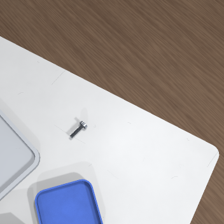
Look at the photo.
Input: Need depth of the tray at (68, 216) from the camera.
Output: 0.409 m
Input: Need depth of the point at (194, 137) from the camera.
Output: 0.475 m
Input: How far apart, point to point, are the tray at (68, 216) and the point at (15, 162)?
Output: 0.122 m
